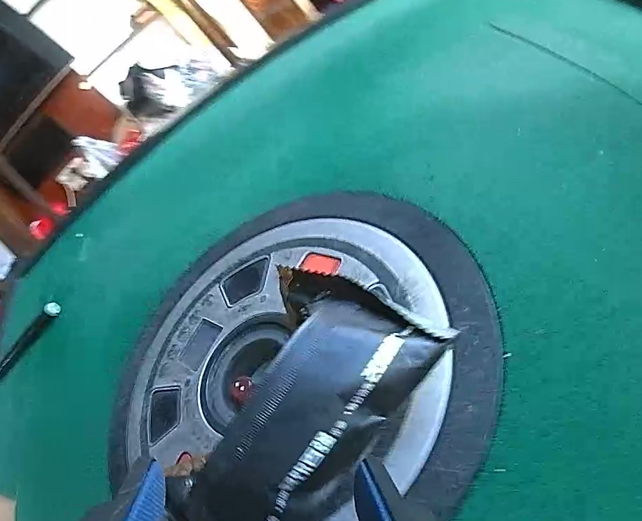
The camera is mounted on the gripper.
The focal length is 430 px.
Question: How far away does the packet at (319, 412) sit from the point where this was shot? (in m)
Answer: 0.133 metres

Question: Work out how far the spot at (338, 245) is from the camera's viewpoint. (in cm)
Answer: 22.8 centimetres

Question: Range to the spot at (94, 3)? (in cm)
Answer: 156.1 centimetres

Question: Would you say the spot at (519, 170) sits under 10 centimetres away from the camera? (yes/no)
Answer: no

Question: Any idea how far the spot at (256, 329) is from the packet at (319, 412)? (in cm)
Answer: 9.4 centimetres

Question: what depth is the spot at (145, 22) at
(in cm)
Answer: 170.4 centimetres

